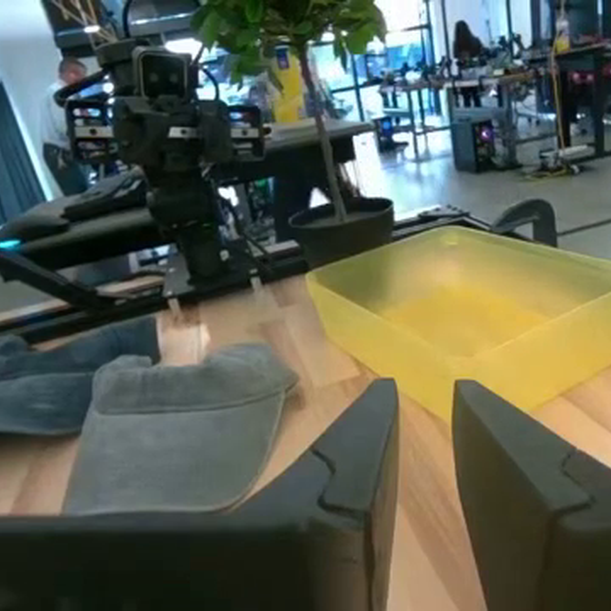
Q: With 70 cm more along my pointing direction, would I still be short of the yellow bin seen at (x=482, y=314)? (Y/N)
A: N
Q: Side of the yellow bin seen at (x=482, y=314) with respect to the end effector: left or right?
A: right
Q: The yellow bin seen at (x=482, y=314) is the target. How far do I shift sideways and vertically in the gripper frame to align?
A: right 9.5 cm; down 14.0 cm
